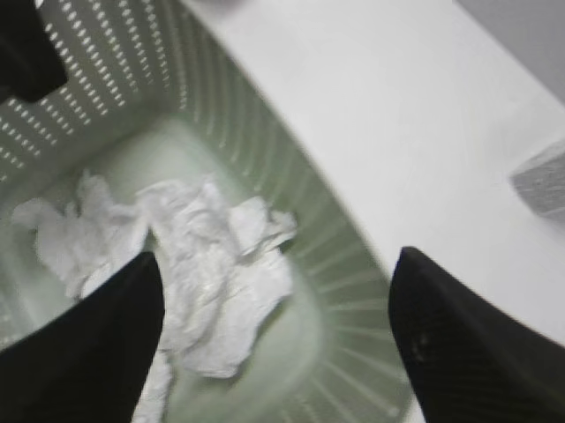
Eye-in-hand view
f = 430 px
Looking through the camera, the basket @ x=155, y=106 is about 34.0 centimeters away.
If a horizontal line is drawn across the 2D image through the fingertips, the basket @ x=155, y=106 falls above it.
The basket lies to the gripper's left.
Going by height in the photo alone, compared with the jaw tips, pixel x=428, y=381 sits lower.
